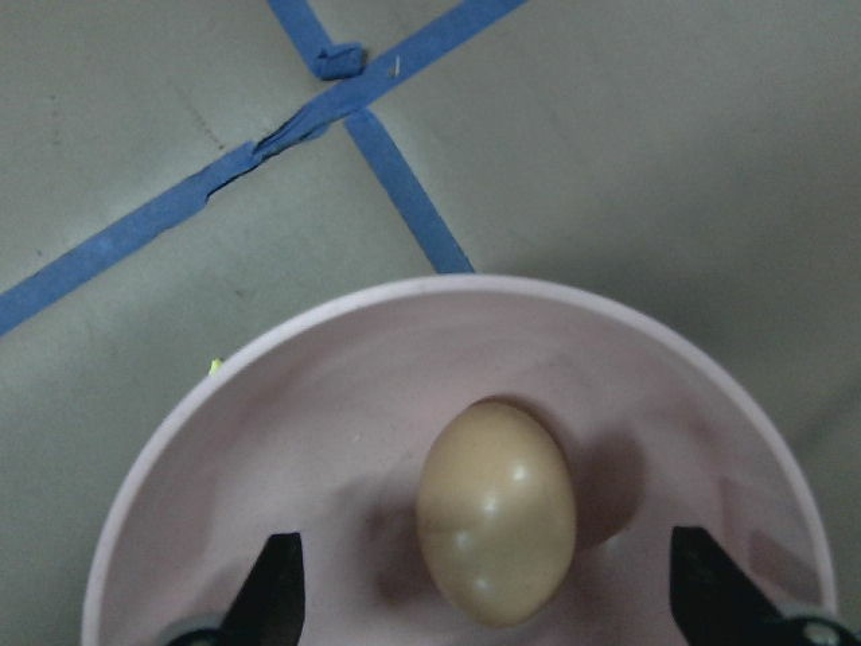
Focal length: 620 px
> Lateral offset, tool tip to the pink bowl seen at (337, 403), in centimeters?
left by 3.9 centimeters
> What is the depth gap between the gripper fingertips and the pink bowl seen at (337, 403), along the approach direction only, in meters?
0.013 meters
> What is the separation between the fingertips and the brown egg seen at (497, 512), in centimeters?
1.2 centimeters
